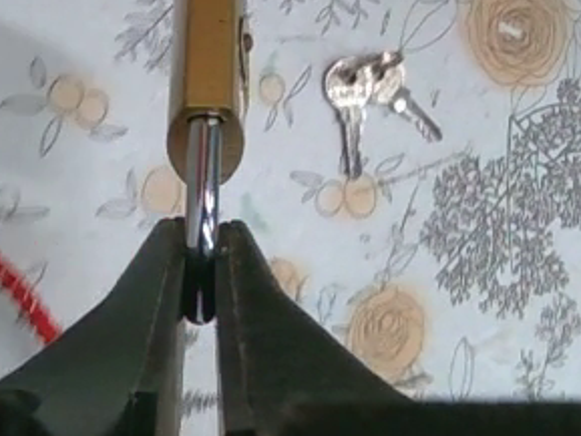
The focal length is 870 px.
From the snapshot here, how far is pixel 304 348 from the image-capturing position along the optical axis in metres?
0.091

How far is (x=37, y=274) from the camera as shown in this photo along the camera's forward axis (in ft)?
0.725

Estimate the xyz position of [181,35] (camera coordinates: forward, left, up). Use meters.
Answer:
(0.125, 0.016, 0.027)

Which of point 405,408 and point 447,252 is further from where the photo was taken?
point 447,252

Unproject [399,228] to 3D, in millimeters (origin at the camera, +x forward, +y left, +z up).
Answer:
(266, -32, -2)

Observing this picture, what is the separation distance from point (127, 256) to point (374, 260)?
7.6cm

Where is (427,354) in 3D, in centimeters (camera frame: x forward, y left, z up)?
(27.4, -4.1, -4.1)

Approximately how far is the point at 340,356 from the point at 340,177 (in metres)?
0.167

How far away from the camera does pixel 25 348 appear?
22.1 cm

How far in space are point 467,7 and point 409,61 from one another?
27 millimetres

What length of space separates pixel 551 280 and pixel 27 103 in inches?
6.95

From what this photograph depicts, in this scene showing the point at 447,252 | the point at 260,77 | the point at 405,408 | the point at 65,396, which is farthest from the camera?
the point at 447,252

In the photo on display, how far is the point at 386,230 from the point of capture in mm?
264

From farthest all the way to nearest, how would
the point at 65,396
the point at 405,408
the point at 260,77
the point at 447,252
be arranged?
the point at 447,252 > the point at 260,77 > the point at 65,396 > the point at 405,408

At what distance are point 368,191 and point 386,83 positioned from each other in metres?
0.033

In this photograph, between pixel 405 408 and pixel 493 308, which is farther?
pixel 493 308

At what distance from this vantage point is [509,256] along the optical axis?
0.284 m

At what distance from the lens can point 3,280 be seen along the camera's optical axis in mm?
206

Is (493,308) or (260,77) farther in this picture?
(493,308)

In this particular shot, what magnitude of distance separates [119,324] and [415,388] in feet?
0.622

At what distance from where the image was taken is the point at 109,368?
84 mm

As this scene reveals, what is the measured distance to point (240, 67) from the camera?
0.126m

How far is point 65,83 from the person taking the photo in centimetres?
21.9
